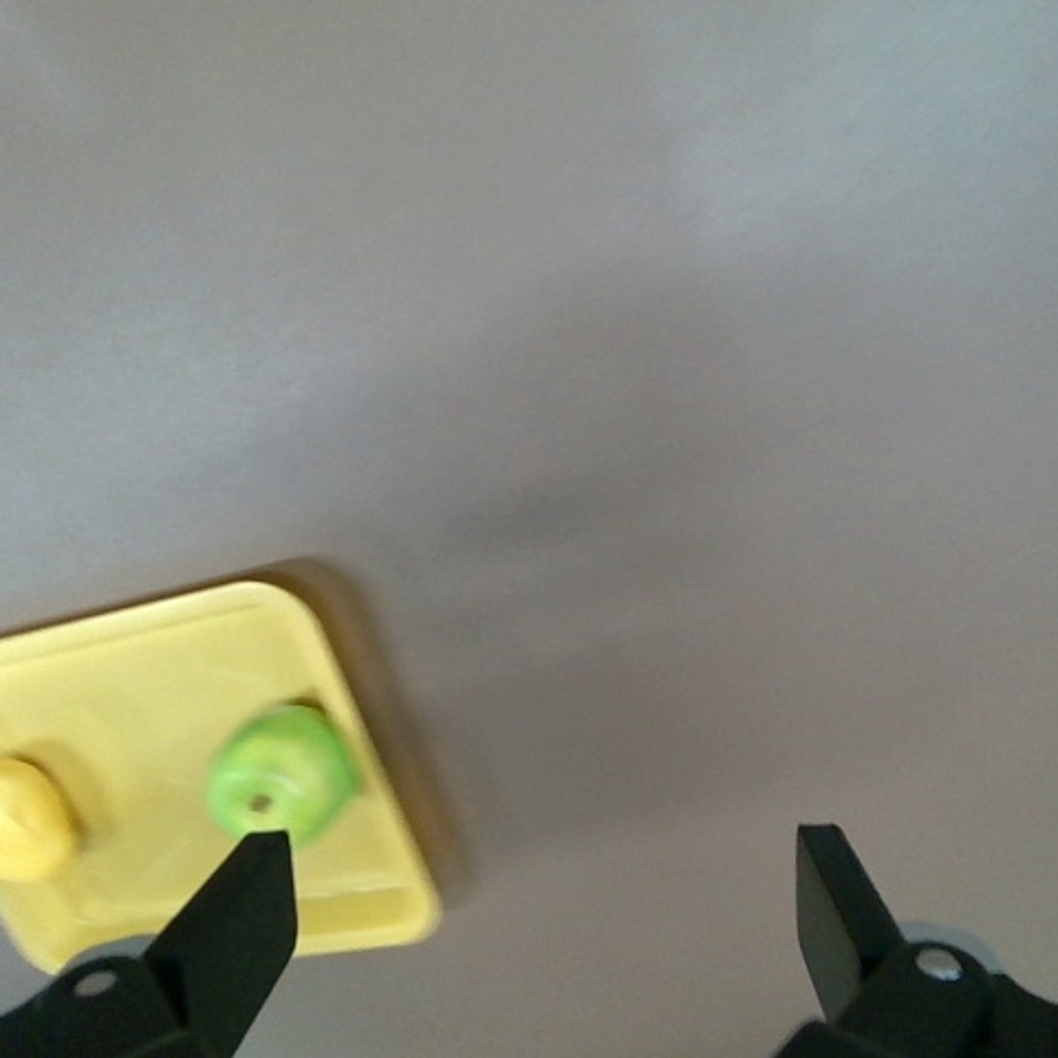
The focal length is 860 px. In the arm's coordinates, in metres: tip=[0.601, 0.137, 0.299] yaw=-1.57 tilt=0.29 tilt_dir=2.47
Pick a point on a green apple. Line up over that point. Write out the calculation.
Green apple: pixel (285, 772)
Spot straight below the gripper: (682, 452)
Error right in the image ≈ -0.221 m
Error up in the image ≈ -0.186 m
Image right, in the arm's axes = (cos(yaw), sin(yaw)) = (cos(-1.57), sin(-1.57)) = (0.001, -1.000)
Image up, in the arm's axes = (-sin(yaw), cos(yaw)) = (1.000, 0.001)
Move = error right × image right + error up × image up = -0.221 × (0.001, -1.000) + (-0.186) × (1.000, 0.001) = (-0.186, 0.221) m
Target = tip + move = (0.601, 0.137) + (-0.186, 0.221) = (0.415, 0.358) m
Length of the move = √((-0.186)² + 0.221²) = 0.289 m
Lined up already (within 0.02 m)? 0.289 ≥ 0.02, so no
